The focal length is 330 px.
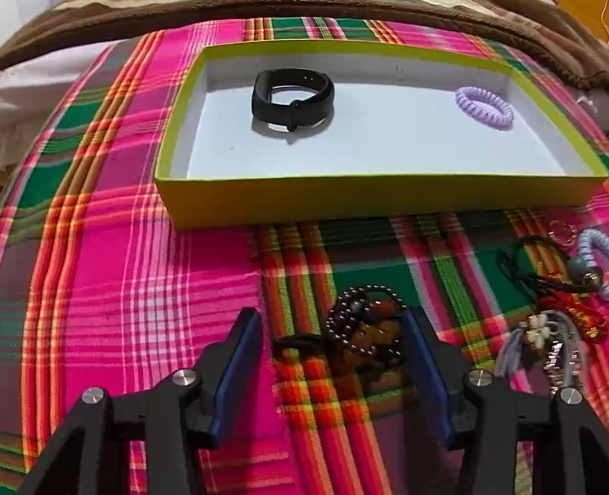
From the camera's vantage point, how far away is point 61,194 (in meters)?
0.16

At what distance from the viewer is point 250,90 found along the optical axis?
220mm

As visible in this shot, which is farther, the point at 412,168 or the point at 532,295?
the point at 412,168

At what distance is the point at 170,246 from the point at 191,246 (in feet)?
0.04

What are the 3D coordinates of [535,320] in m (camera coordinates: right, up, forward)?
(0.100, -0.034, 0.114)

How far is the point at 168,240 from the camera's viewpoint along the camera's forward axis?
149 mm

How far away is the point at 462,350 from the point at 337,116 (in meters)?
0.16

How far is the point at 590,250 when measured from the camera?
143 millimetres

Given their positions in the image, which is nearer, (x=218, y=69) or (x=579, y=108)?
(x=218, y=69)

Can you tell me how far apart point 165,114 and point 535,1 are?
1.16m

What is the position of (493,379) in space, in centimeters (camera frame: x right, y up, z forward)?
(5.0, -3.6, 7.2)

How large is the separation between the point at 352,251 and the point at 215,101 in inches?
5.97

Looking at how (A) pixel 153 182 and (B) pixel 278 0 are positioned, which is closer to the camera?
(A) pixel 153 182

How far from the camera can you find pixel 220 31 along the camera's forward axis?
28.9cm

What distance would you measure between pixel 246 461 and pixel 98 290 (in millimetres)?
100

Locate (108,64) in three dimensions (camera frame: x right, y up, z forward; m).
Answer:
(-0.213, 0.188, 0.257)

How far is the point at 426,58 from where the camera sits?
0.739 ft

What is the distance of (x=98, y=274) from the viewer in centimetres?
13.5

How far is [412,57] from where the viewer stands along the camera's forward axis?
8.86 inches

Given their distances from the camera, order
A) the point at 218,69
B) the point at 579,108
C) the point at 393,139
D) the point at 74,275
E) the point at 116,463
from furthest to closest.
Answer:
the point at 579,108, the point at 218,69, the point at 393,139, the point at 74,275, the point at 116,463

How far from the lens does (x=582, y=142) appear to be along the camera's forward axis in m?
0.17

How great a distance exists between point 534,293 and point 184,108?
22.1 centimetres

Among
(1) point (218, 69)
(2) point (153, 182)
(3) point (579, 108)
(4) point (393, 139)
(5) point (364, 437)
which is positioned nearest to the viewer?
(5) point (364, 437)
